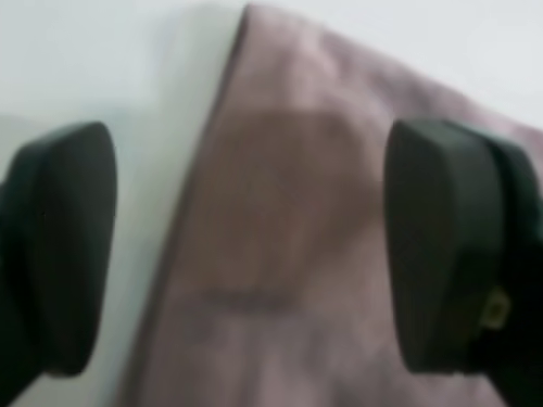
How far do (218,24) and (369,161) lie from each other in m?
0.05

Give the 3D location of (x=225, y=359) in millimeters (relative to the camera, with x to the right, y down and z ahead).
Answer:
(-11, 36, 137)

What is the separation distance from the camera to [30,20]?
136mm

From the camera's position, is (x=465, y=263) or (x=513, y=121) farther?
(x=513, y=121)

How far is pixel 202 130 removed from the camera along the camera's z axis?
0.14 metres

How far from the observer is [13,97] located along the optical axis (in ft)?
0.44

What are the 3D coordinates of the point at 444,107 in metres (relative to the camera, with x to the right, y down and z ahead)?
(0.042, -0.023, 0.143)

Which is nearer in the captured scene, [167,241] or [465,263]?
[465,263]

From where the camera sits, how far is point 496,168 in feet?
0.27

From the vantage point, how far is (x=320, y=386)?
137 mm

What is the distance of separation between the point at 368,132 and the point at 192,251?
5.0 centimetres

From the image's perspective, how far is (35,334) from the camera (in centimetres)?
8.7

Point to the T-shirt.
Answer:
[341,406]

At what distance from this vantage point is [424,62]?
14.4 cm

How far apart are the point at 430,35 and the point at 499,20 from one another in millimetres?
17

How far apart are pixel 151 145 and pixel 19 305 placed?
6.3cm

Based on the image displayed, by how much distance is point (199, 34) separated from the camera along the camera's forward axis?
142 millimetres

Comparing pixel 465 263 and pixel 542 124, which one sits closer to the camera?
pixel 465 263
